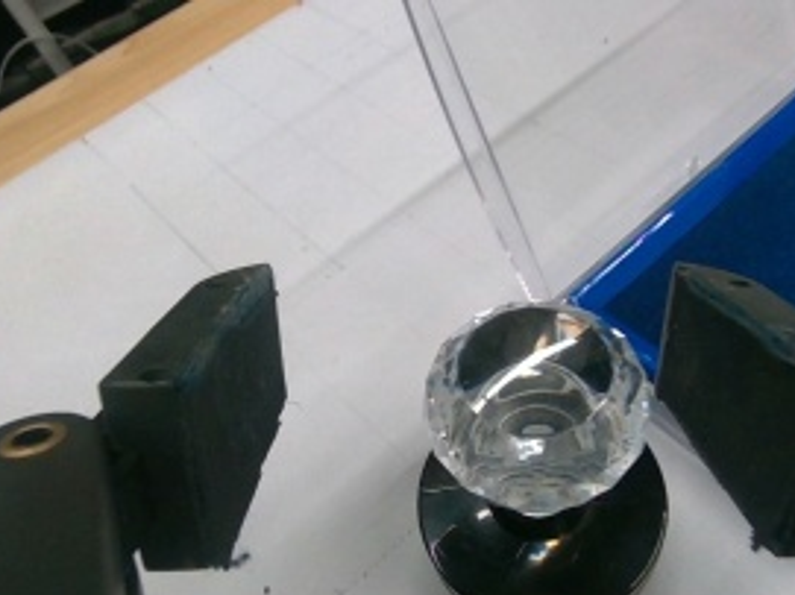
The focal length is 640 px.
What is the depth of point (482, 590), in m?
0.126
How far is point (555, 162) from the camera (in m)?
0.219
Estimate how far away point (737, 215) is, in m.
0.174
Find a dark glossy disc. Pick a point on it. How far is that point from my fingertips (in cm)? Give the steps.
Where the fingertips would meet: pixel (469, 324), depth ≈ 10.8 cm
Dark glossy disc: pixel (547, 575), depth ≈ 12.5 cm
Forward = object depth - fingertip depth = 12.5 - 10.8 = 1.7 cm
Right of the fingertips ≈ 1.6 cm
Down from the fingertips ≈ 4.8 cm
Distance = √(forward² + right² + down²) = √(1.7² + 1.6² + 4.8²) = 5.3 cm
